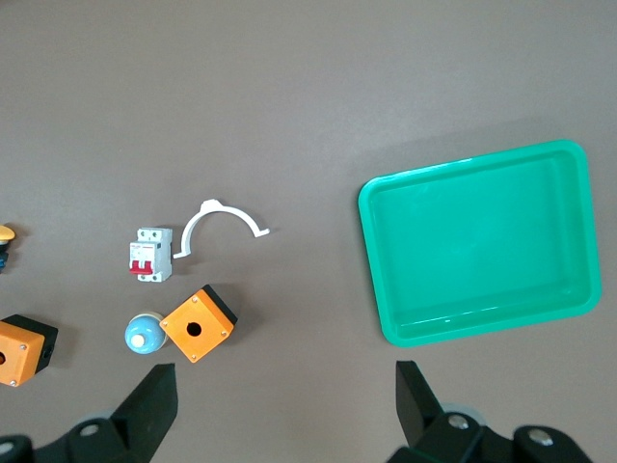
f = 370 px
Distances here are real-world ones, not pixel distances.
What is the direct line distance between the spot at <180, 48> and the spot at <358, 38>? ~26.2 cm
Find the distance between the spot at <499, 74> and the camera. ~54.3 cm
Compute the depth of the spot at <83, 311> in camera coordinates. ~60.3 cm
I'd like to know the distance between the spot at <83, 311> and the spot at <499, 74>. ~74.4 cm
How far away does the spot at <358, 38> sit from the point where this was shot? ~54.1 cm
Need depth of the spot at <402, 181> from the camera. ~54.8 cm
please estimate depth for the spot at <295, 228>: ~57.8 cm
